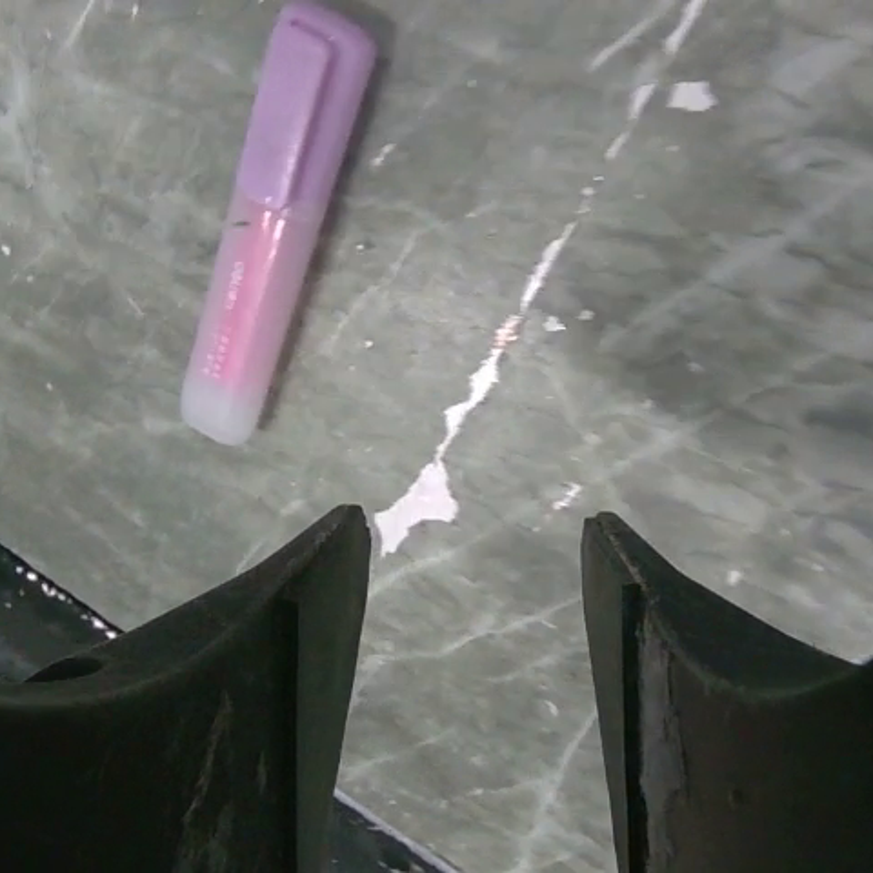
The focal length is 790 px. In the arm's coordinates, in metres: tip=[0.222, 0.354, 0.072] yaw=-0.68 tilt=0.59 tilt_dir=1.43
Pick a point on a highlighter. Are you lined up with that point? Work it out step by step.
Highlighter: at (275, 220)
Spot straight below the gripper: (563, 420)
Offset right in the image ≈ -0.069 m
Offset up in the image ≈ 0.050 m
Image right, in the arm's axes = (cos(yaw), sin(yaw)) = (cos(-0.68), sin(-0.68)) = (0.778, -0.629)
Image up, in the arm's axes = (-sin(yaw), cos(yaw)) = (0.629, 0.778)
Move = offset right × image right + offset up × image up = -0.069 × (0.778, -0.629) + 0.050 × (0.629, 0.778) = (-0.022, 0.082) m
Goal = tip + move = (0.222, 0.354) + (-0.022, 0.082) = (0.200, 0.436) m
Distance to move = √((-0.022)² + 0.082²) = 0.085 m
Lined up (within 0.02 m)? 0.085 ≥ 0.02, so no
